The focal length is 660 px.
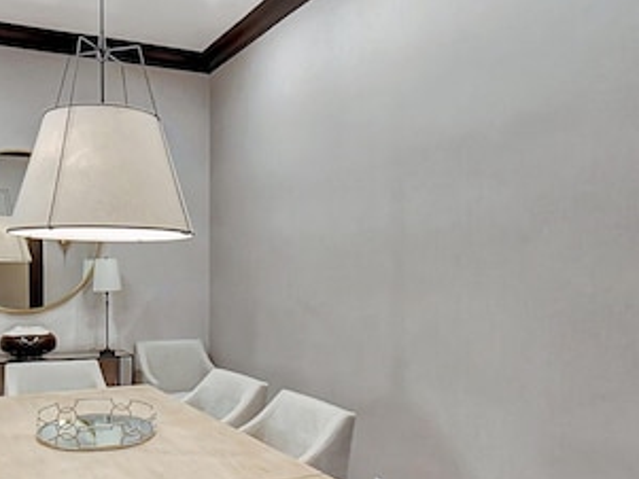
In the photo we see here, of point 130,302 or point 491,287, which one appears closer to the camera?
point 491,287

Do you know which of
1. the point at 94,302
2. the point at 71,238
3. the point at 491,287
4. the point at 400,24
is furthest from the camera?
the point at 94,302

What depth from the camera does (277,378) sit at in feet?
13.6

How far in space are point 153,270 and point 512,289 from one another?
2930 millimetres

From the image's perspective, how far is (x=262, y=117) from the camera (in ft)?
14.5

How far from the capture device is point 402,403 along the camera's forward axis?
3152 mm

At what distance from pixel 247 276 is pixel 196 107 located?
1.48m

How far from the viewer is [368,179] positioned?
3442 millimetres

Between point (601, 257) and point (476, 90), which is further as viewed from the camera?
point (476, 90)

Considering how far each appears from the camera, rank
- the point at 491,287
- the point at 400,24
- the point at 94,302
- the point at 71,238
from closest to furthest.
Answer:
the point at 71,238 → the point at 491,287 → the point at 400,24 → the point at 94,302

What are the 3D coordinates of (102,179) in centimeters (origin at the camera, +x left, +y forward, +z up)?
(67, 197, 19)

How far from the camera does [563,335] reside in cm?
248

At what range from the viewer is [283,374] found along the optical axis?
407 cm

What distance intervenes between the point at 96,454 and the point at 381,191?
194cm

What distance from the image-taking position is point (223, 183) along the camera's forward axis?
4874mm

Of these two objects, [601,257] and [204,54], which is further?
[204,54]

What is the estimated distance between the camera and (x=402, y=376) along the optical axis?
10.4ft

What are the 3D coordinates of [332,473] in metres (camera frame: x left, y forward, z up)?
(-0.04, 2.26, -0.81)

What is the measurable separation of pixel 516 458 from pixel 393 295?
0.93 meters

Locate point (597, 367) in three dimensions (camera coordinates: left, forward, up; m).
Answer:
(-0.90, 2.37, -0.44)

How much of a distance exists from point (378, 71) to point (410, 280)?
1.06m

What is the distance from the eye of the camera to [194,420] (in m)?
2.53

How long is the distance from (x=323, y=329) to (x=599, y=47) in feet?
6.30
